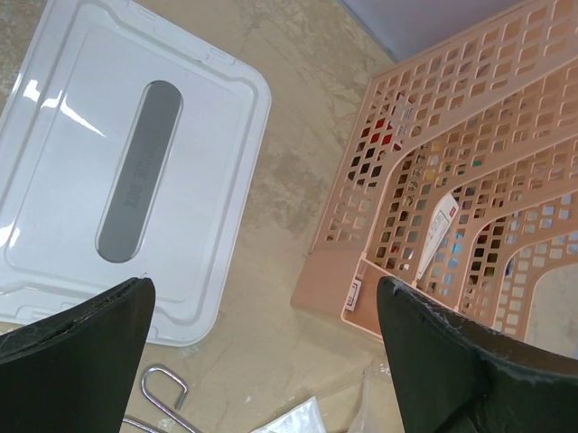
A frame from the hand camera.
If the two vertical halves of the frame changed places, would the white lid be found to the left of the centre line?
No.

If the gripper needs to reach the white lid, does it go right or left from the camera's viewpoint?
Left.

